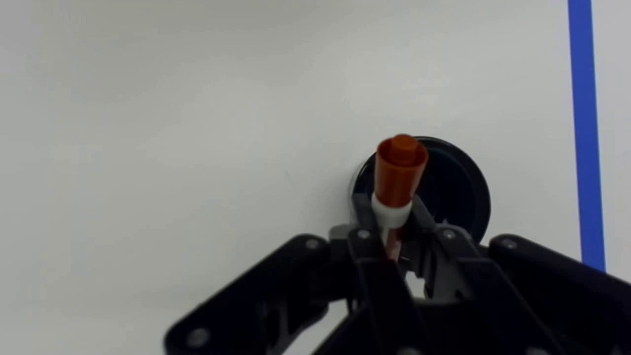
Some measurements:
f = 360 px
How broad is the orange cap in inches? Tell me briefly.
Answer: Probably around 0.7 in.
